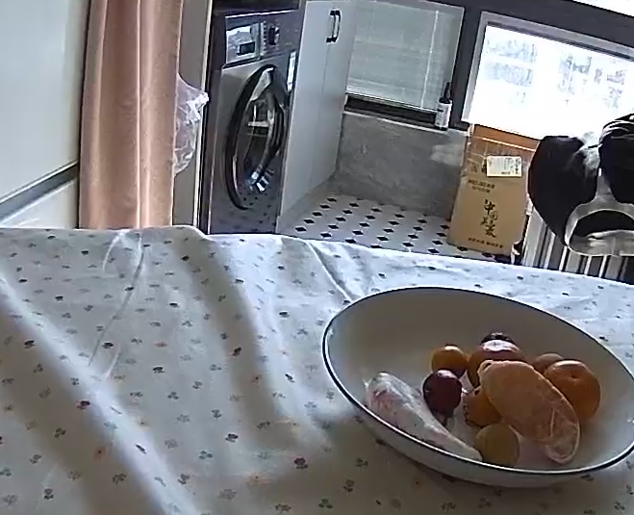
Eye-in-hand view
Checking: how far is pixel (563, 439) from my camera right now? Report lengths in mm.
about 393 millimetres
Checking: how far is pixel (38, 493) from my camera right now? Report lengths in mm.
about 329 millimetres
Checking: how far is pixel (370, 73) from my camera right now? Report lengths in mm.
about 3053 millimetres
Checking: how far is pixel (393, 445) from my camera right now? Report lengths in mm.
about 381 millimetres
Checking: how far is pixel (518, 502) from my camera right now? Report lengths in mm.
about 369 millimetres
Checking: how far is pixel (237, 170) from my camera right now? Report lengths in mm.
about 2018 millimetres
